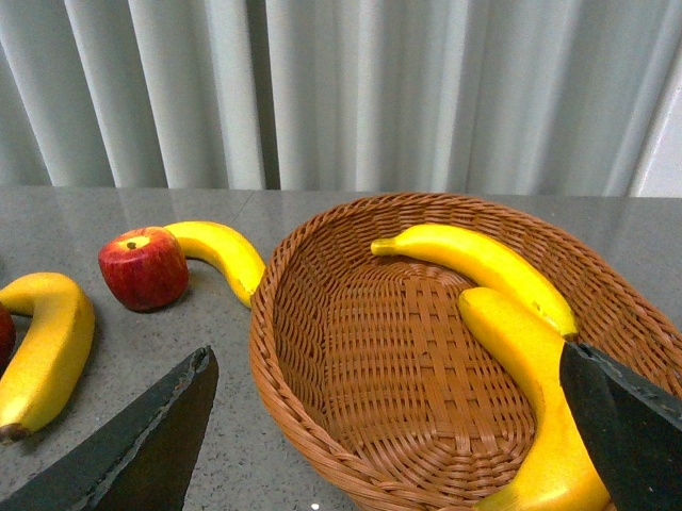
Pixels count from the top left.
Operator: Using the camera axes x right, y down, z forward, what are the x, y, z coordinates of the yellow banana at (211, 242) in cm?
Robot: (-12.8, -1.8, 41.8)
